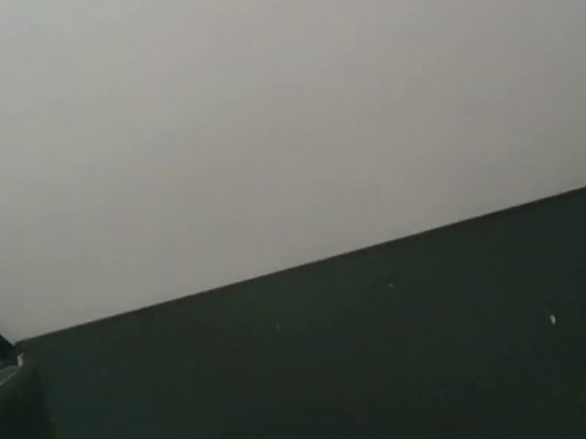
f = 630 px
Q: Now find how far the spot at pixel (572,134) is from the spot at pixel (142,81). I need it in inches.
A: 17.5 inches.
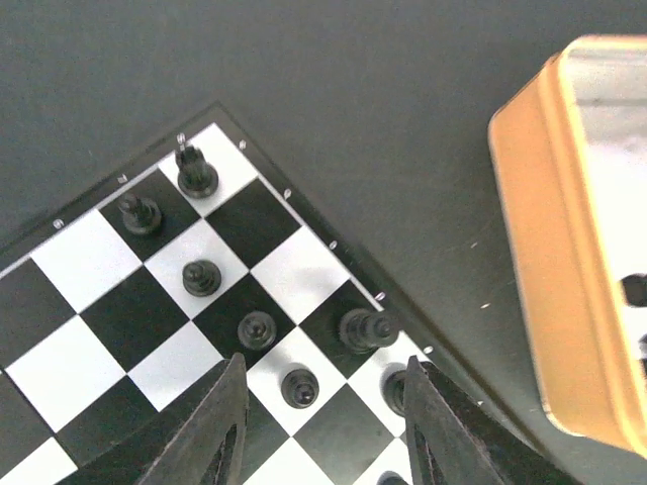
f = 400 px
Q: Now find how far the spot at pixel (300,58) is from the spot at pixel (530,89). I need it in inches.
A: 4.7 inches.
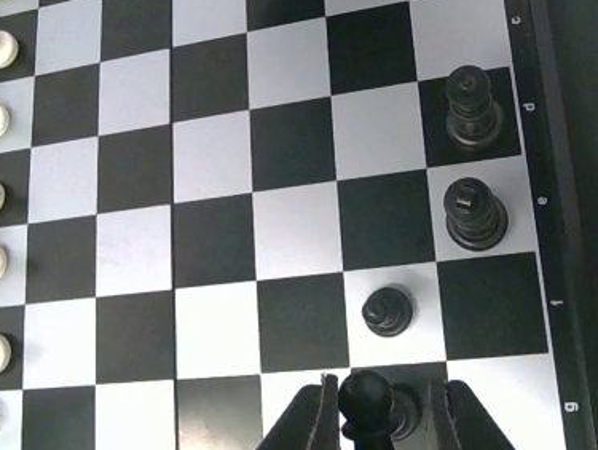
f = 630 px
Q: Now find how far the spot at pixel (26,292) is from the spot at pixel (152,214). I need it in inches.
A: 2.4 inches.
